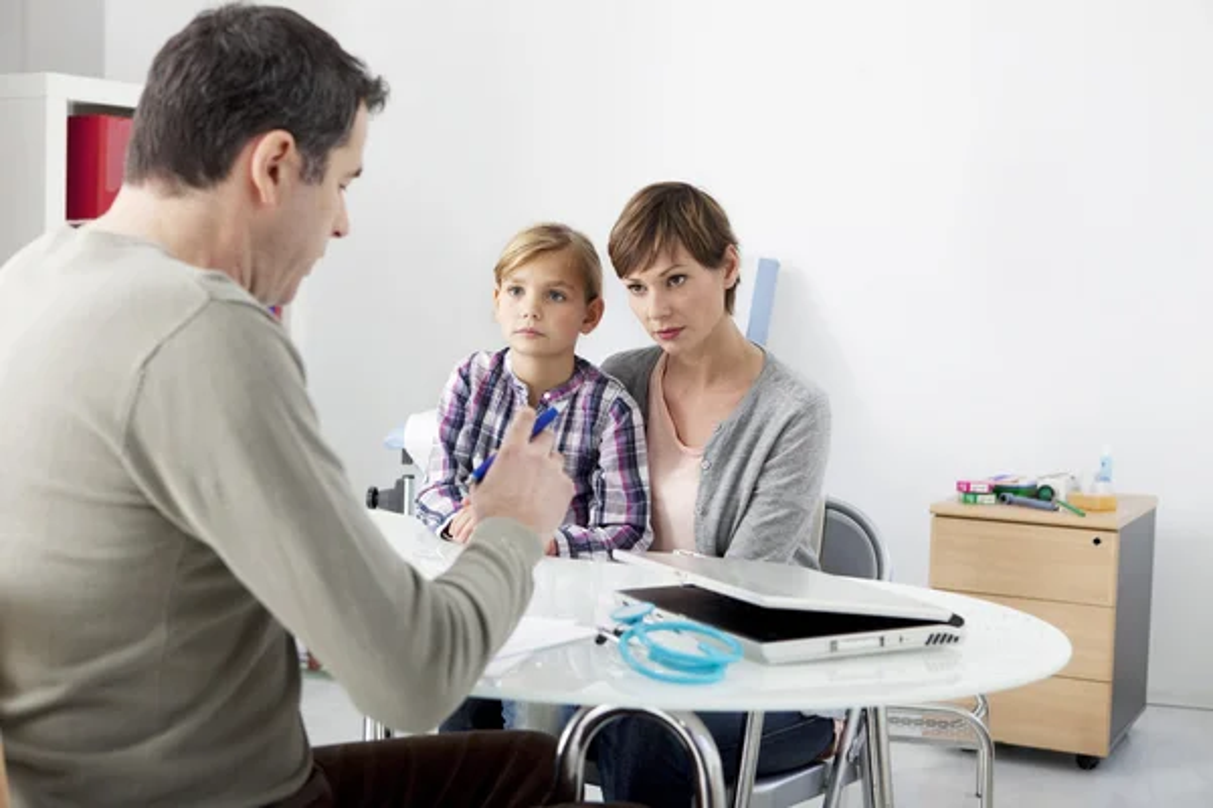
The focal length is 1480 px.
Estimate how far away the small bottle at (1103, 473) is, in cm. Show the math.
Endpoints: (1106, 446), (1105, 494)
Physical span ~ 12.2 cm
Span in the image = sqrt((1106 - 1105)**2 + (494 - 446)**2) = 48 px
Depth = focal length * physical span / span in the image = 1480 * 12.2 / 48 = 376.2 cm
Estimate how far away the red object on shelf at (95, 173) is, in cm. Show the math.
Endpoints: (95, 113), (91, 219)
Physical span ~ 25.7 cm
Span in the image = sqrt((95 - 91)**2 + (219 - 113)**2) = 106 px
Depth = focal length * physical span / span in the image = 1480 * 25.7 / 106 = 358.8 cm
